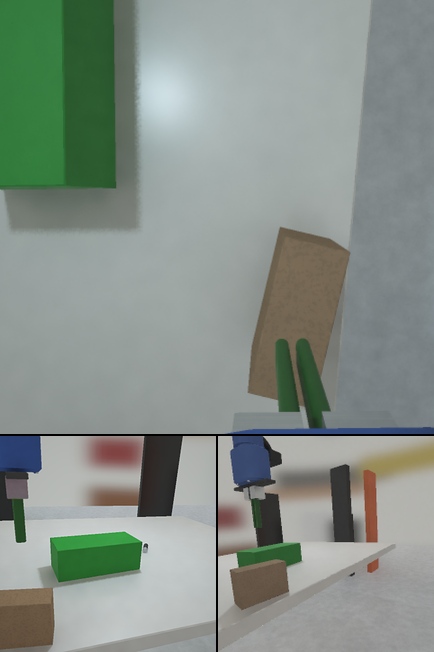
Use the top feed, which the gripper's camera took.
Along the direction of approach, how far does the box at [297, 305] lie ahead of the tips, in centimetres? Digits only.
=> 7
